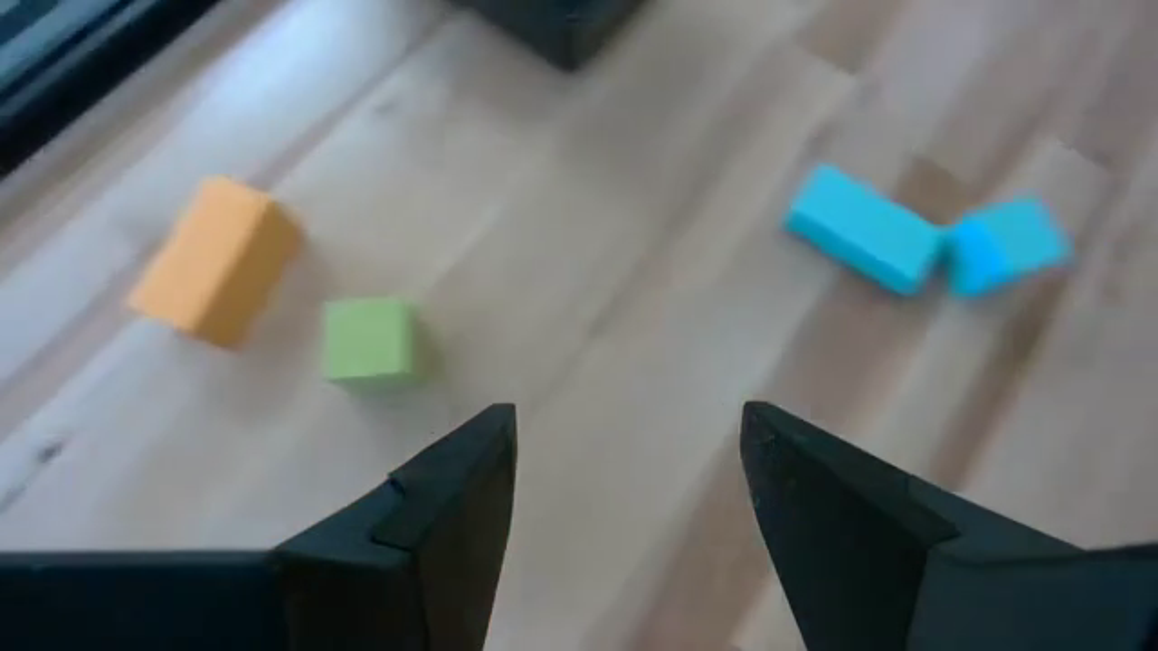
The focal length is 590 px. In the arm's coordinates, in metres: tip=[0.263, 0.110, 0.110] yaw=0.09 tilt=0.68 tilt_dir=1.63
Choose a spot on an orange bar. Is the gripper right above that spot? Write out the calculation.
Orange bar: at (207, 286)
Where the gripper would land: (604, 484)
Gap right in the image ~ -0.150 m
Gap up in the image ~ 0.070 m
Image right, in the arm's axes = (cos(yaw), sin(yaw)) = (cos(0.09), sin(0.09)) = (0.996, 0.090)
Image up, in the arm's axes = (-sin(yaw), cos(yaw)) = (-0.090, 0.996)
Move = gap right * image right + gap up * image up = -0.150 * (0.996, 0.090) + 0.070 * (-0.090, 0.996) = (-0.156, 0.056) m
New position = tip + move = (0.263, 0.110) + (-0.156, 0.056) = (0.107, 0.166) m
Distance to move = sqrt((-0.156)**2 + 0.056**2) = 0.166 m
Lined up (within 0.02 m)? 0.166 >= 0.02, so no
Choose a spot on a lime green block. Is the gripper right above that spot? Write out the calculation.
Lime green block: at (371, 337)
Where the gripper would land: (604, 484)
Gap right in the image ~ -0.086 m
Gap up in the image ~ 0.050 m
Image right, in the arm's axes = (cos(yaw), sin(yaw)) = (cos(0.09), sin(0.09)) = (0.996, 0.090)
Image up, in the arm's axes = (-sin(yaw), cos(yaw)) = (-0.090, 0.996)
Move = gap right * image right + gap up * image up = -0.086 * (0.996, 0.090) + 0.050 * (-0.090, 0.996) = (-0.090, 0.042) m
New position = tip + move = (0.263, 0.110) + (-0.090, 0.042) = (0.173, 0.152) m
Distance to move = sqrt((-0.090)**2 + 0.042**2) = 0.099 m
Lined up (within 0.02 m)? 0.099 >= 0.02, so no
